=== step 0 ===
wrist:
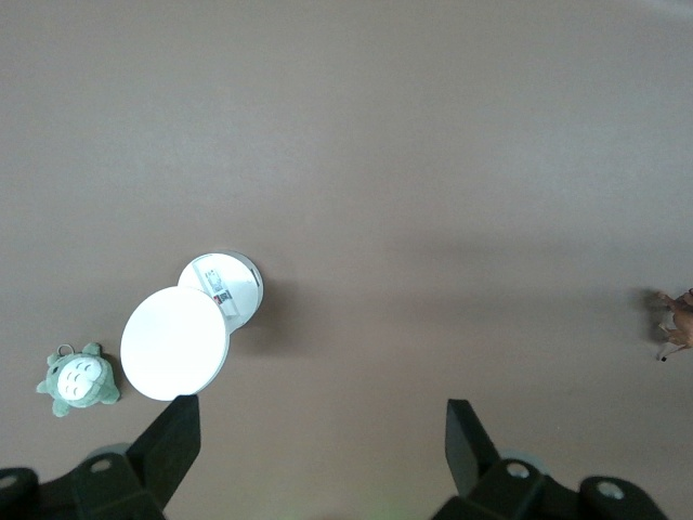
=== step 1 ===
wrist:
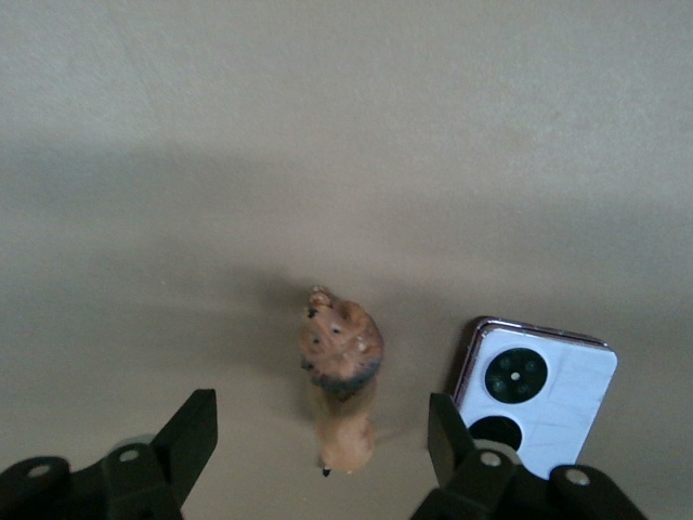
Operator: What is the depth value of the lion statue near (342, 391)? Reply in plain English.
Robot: Roughly 15.3 cm from the viewpoint.
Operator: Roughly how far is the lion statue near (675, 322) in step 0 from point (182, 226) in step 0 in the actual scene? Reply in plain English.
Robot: It's about 74.6 cm.
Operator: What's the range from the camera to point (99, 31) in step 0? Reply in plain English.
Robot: Roughly 57.9 cm from the viewpoint.
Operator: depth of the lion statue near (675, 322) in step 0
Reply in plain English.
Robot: Roughly 61.5 cm.
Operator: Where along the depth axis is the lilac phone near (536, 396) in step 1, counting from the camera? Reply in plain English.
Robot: That's 21.1 cm.
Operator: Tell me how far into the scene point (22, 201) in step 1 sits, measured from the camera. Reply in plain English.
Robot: I'd estimate 20.1 cm.
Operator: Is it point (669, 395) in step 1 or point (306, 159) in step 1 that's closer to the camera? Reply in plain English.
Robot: That's point (306, 159) in step 1.
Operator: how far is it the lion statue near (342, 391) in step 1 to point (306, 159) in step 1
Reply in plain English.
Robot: Somewhere around 10.7 cm.
